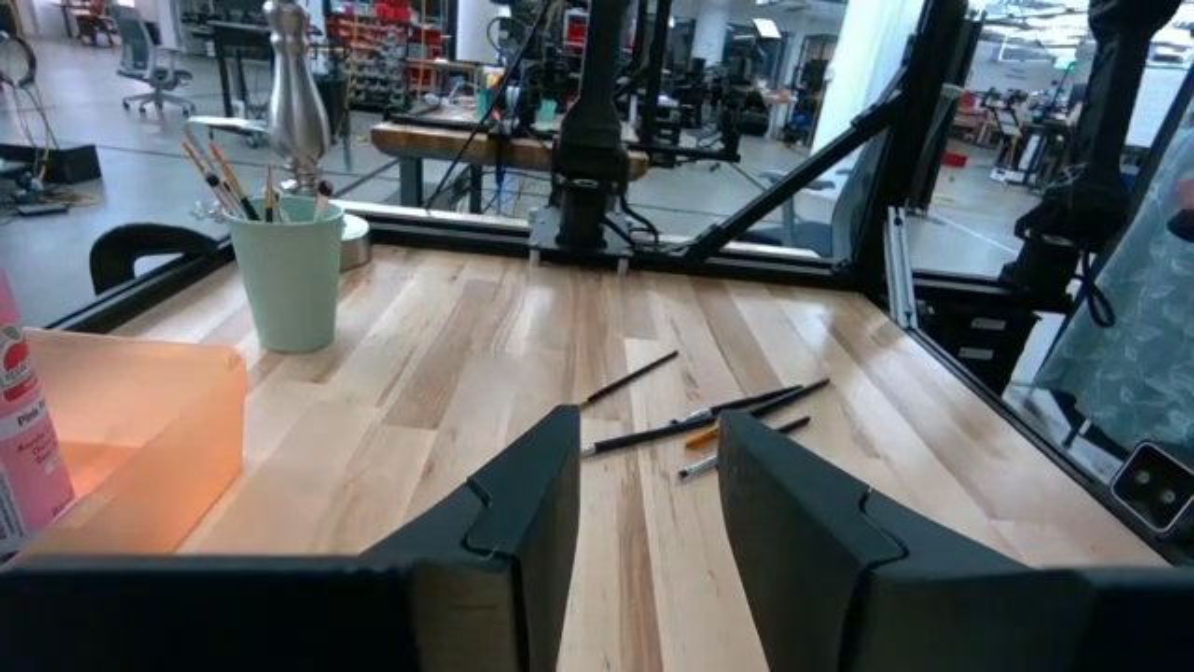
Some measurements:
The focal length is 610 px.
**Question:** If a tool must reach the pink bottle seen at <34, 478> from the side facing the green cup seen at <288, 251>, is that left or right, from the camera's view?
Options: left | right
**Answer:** right

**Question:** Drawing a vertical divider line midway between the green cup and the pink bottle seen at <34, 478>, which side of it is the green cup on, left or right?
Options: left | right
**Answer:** right

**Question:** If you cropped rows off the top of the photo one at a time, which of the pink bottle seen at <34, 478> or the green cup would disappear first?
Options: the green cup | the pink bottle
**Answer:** the green cup

